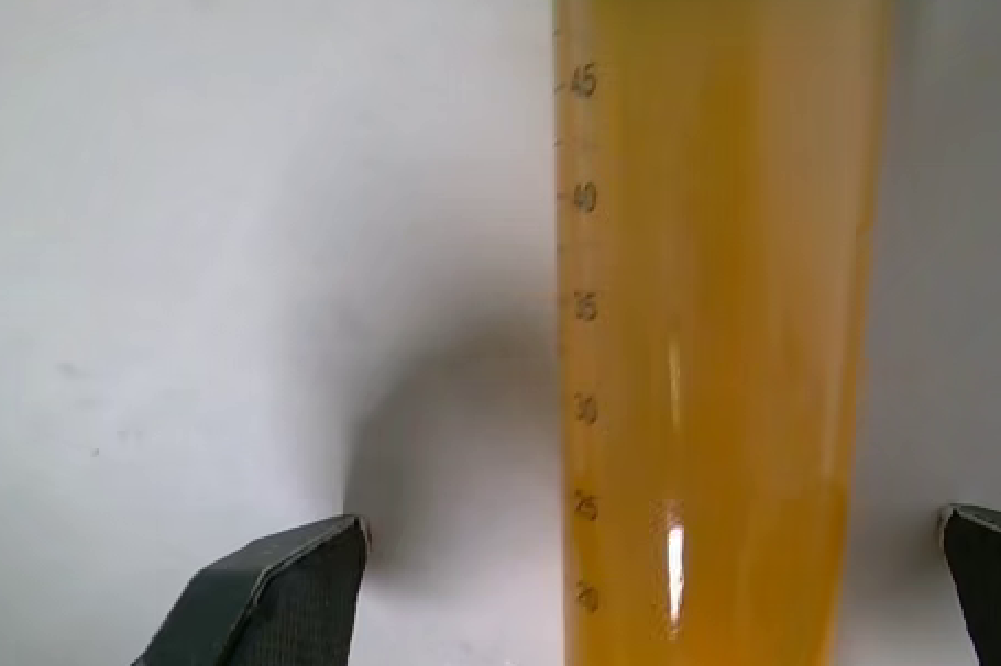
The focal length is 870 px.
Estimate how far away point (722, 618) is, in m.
0.085
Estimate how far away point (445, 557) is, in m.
0.111
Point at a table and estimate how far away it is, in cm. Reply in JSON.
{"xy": [139, 220], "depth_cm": 9.9}
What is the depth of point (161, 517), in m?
0.110
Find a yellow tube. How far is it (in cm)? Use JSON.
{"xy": [707, 442], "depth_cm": 7.9}
